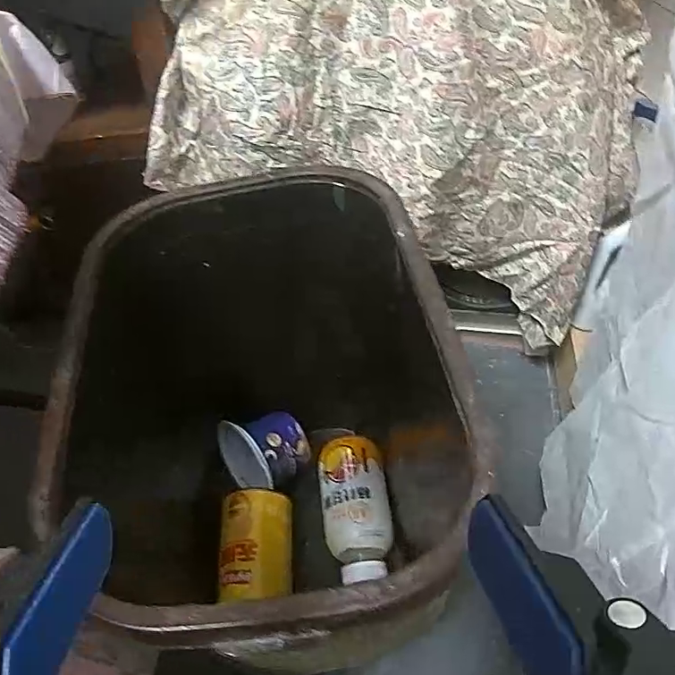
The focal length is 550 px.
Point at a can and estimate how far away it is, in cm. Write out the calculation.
Location: (256, 559)
Opposite edges: (220, 545), (291, 545)
Size in pixels = 291 - 220 = 71 px
True size ≈ 6.1 cm
Distance from the camera = focal length × true size / size in pixels = 550 × 6.1 / 71 = 47.3 cm
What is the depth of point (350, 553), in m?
0.452
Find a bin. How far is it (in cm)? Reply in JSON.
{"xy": [232, 300], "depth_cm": 44.4}
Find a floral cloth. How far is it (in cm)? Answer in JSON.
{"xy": [390, 6], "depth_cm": 49.6}
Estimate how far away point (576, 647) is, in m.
0.065
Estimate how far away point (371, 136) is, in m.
0.616
